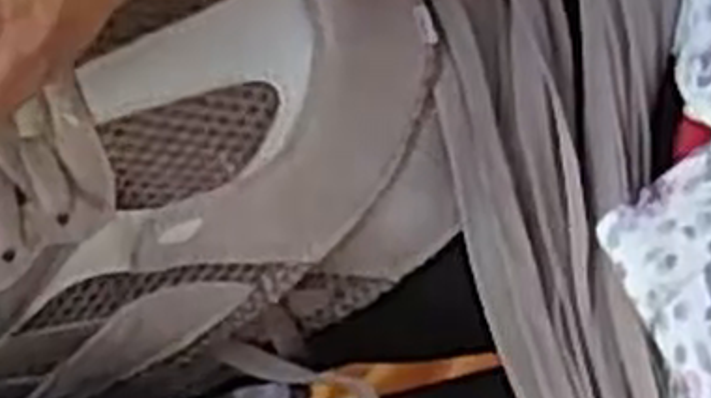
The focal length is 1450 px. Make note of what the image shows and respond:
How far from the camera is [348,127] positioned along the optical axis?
1.188 ft

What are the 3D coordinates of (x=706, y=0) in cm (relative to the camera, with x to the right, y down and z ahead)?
(8.7, -5.0, 37.5)

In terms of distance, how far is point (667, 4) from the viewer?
0.40 meters

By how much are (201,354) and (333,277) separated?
0.142ft

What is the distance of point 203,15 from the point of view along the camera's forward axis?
35.3 cm

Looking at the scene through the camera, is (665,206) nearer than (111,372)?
Yes

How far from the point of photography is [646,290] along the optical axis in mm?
350

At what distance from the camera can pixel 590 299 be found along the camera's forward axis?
38.4cm

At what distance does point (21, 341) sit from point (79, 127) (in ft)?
0.20

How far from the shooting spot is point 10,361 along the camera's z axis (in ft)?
1.25

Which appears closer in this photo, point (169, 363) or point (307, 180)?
point (307, 180)

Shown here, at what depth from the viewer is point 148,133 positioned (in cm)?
35.8

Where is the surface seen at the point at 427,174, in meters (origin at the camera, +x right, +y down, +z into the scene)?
(0.019, -0.006, 0.384)

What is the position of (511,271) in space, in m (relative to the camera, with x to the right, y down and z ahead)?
(0.040, 0.019, 0.382)

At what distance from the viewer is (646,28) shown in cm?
39.5

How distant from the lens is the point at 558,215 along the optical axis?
38.8 cm

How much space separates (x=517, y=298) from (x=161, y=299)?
0.302 ft

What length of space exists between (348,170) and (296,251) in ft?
0.09

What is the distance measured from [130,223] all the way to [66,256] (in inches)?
0.73

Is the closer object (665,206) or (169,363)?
(665,206)

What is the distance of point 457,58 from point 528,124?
2.8cm
